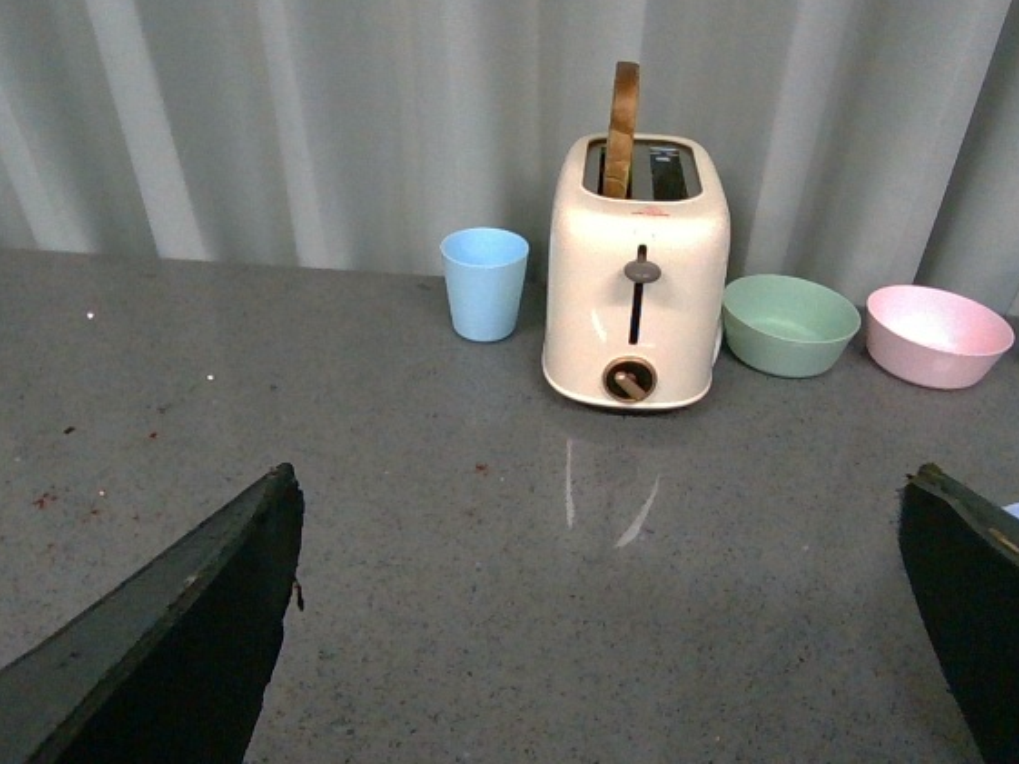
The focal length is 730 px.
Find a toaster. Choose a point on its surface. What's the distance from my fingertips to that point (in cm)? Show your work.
Where the fingertips would meet: pixel (597, 491), depth ~ 10.2 cm
Toaster: pixel (636, 269), depth ~ 47.8 cm
Forward = object depth - fingertip depth = 47.8 - 10.2 = 37.6 cm
Right of the fingertips ~ 5.9 cm
Down from the fingertips ~ -6.7 cm
Total distance = sqrt(forward**2 + right**2 + down**2) = sqrt(37.6**2 + 5.9**2 + (-6.7)**2) = 38.6 cm
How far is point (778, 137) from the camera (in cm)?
64.7
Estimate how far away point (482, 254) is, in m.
0.684
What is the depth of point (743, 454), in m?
0.540
